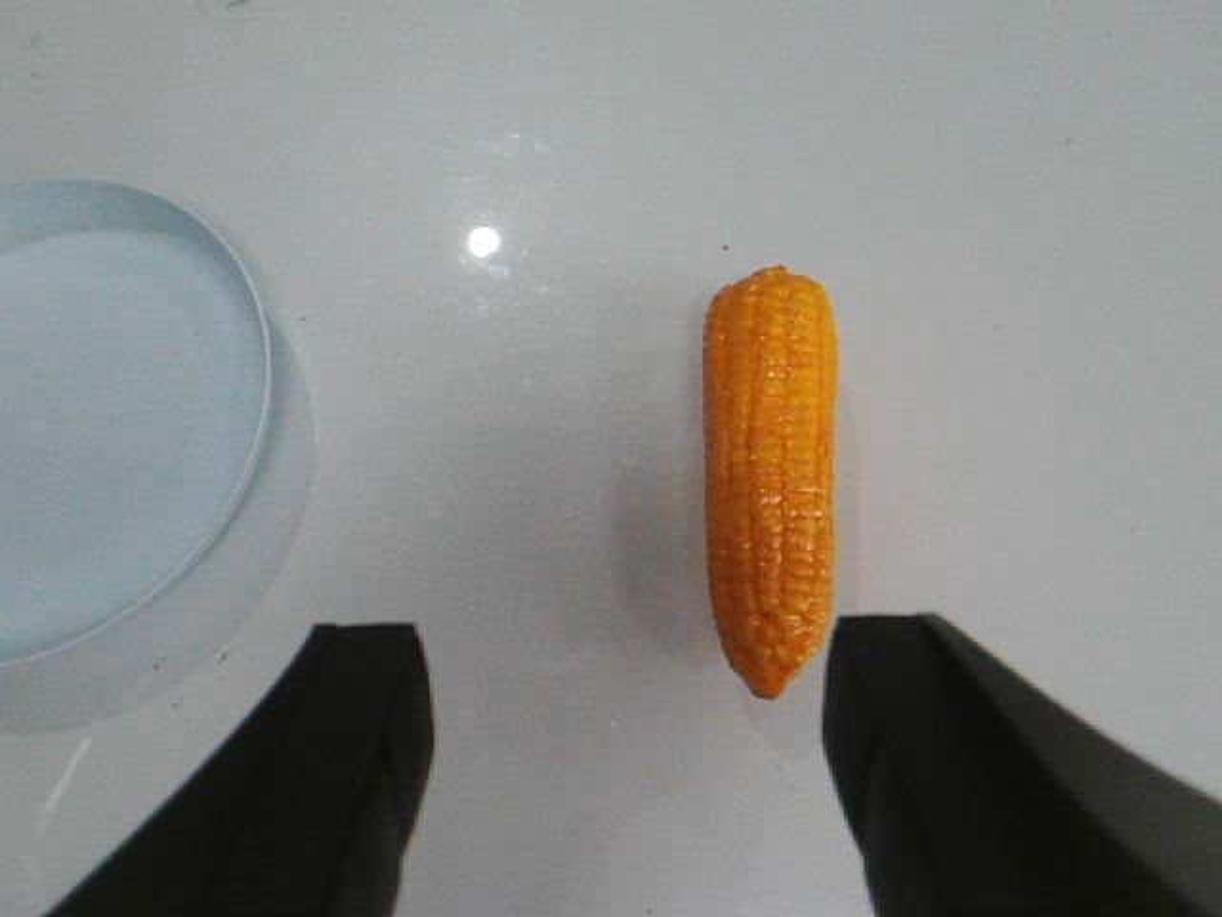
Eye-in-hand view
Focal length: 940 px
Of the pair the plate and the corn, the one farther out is the plate.
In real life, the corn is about 5.3 in long.
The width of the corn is 1.5 in.
